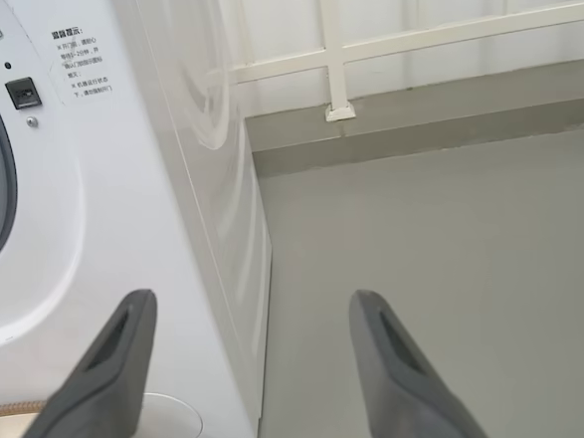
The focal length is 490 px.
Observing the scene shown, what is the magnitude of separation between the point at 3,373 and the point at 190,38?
0.434m

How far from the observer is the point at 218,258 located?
521mm

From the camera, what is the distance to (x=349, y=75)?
1436mm

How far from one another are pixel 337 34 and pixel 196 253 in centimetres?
96.2

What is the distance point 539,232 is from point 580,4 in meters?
0.661

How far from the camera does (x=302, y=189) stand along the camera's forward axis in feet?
3.958

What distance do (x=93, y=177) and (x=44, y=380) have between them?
28.3 centimetres

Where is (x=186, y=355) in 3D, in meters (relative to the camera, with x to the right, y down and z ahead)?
(-0.114, 0.146, 0.503)

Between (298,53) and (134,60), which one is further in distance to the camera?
(298,53)

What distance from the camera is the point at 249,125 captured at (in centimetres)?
139.0

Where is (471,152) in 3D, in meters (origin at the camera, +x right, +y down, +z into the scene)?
(0.417, -0.154, 1.234)

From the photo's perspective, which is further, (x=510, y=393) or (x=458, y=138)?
(x=458, y=138)

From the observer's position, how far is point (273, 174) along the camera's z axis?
128.9 centimetres

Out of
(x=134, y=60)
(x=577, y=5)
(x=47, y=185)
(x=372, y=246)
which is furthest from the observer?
(x=577, y=5)

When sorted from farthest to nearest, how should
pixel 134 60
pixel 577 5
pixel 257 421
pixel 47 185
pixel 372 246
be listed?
pixel 577 5 → pixel 372 246 → pixel 257 421 → pixel 47 185 → pixel 134 60

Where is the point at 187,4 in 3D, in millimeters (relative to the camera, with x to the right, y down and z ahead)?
(-117, -233, 546)

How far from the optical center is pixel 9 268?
0.464 meters

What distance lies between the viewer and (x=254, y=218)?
2.669ft

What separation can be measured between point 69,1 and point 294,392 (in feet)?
1.821

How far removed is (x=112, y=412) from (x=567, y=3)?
57.95 inches

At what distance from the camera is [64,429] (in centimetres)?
6.6

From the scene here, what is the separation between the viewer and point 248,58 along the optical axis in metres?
1.322

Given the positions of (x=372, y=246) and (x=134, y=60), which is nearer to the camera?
(x=134, y=60)
